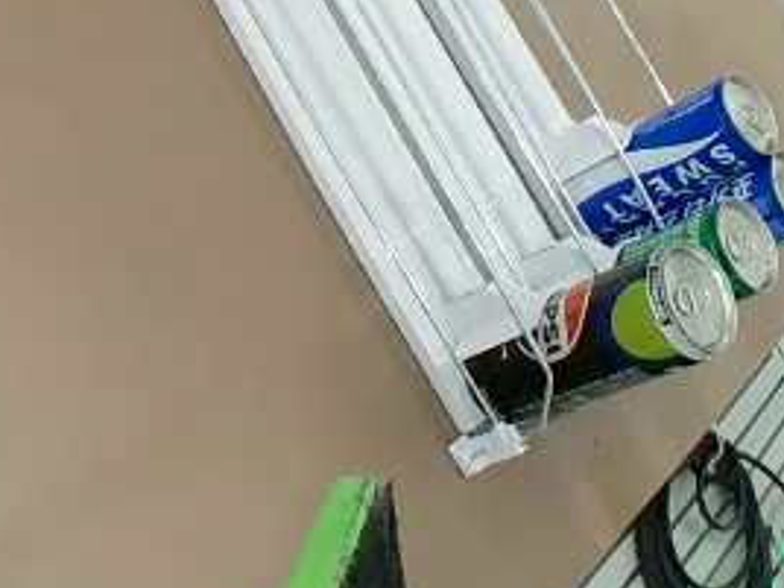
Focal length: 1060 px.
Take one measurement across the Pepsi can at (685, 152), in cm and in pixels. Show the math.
True size ≈ 13.4 cm
Edges: (583, 220), (766, 99)
Size in the image = √((766 − 583)² + (220 − 99)²) = 219 px
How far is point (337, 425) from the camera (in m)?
0.48
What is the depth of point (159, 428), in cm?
41.4
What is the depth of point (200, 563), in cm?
40.1
